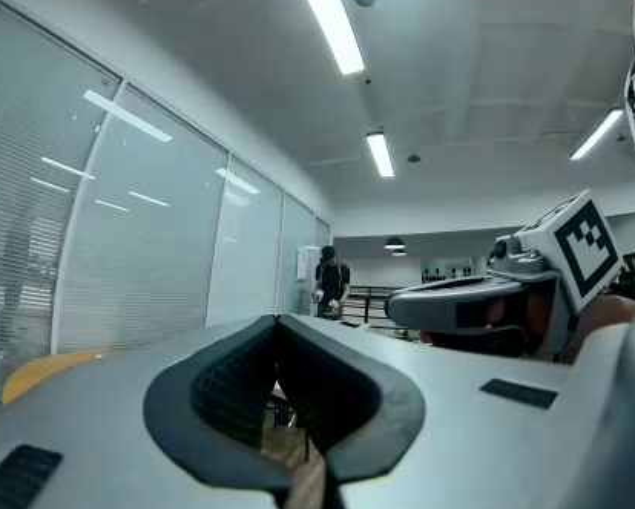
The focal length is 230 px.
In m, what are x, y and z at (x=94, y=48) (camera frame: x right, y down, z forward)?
(-1.398, -1.278, 0.673)

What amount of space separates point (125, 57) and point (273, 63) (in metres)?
1.862

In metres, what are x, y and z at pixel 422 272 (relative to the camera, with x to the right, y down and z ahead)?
(2.642, 0.493, 5.856)

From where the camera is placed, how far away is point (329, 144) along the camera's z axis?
13.035 ft

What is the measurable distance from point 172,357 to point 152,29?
93.97 inches

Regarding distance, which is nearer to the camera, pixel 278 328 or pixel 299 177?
pixel 278 328

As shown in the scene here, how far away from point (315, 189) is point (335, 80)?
1.962 metres

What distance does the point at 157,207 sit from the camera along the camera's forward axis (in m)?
1.383

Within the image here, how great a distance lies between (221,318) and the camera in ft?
6.773

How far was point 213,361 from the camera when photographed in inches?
2.69

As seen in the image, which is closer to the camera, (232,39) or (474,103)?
(232,39)

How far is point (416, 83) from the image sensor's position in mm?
2669

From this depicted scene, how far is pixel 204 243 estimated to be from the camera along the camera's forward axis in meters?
1.838

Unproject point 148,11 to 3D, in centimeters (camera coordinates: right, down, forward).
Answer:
(-131.2, -194.6, 90.5)

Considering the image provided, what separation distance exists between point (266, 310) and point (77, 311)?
200.9cm

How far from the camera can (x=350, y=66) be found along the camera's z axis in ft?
5.241

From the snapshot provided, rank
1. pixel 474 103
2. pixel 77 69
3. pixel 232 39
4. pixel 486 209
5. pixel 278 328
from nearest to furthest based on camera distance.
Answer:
pixel 278 328
pixel 77 69
pixel 232 39
pixel 474 103
pixel 486 209

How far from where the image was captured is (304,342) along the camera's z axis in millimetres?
94

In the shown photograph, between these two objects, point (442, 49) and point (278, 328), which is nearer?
point (278, 328)

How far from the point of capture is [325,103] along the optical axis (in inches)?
117.52

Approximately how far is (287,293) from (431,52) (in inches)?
145.96

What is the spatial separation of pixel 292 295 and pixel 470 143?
4.283 meters

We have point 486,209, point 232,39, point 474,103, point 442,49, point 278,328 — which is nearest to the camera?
point 278,328
